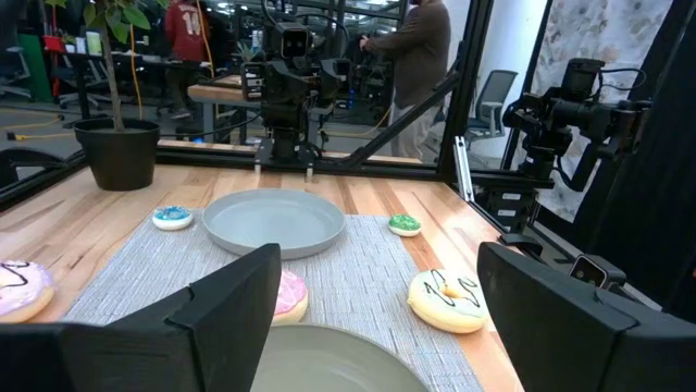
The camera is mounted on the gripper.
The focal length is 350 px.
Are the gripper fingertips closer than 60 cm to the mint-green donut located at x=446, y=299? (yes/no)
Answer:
yes
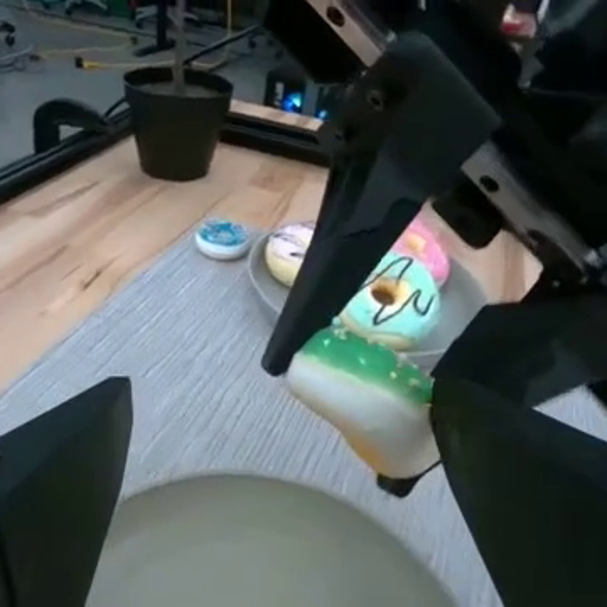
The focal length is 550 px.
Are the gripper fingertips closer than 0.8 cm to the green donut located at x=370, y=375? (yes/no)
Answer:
no
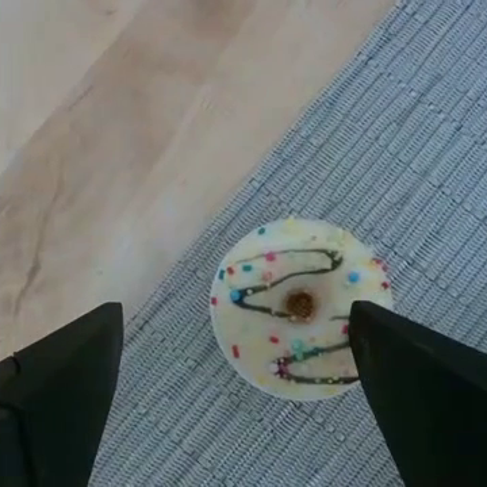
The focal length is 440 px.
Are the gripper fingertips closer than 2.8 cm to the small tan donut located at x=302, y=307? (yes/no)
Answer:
yes
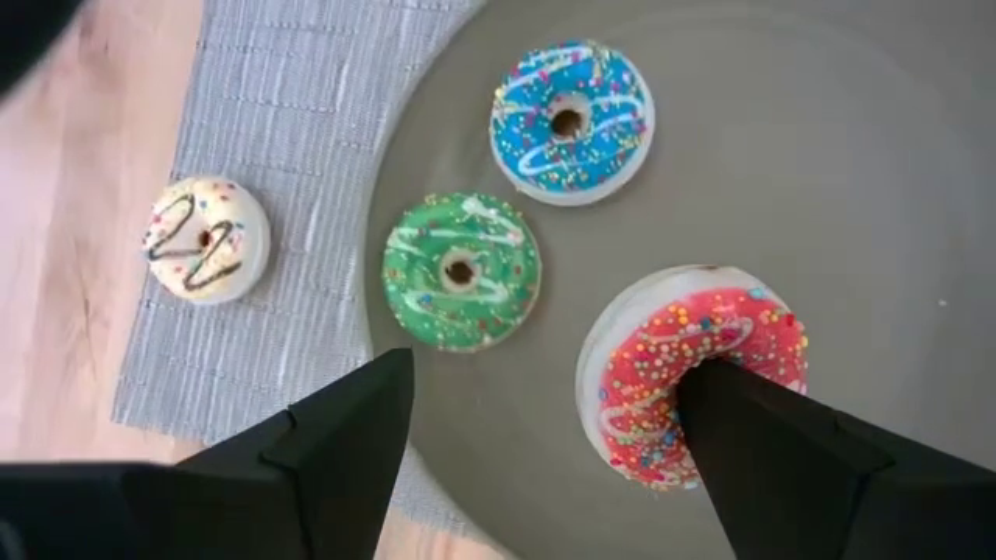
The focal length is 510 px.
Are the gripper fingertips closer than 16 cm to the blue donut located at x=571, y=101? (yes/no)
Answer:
yes
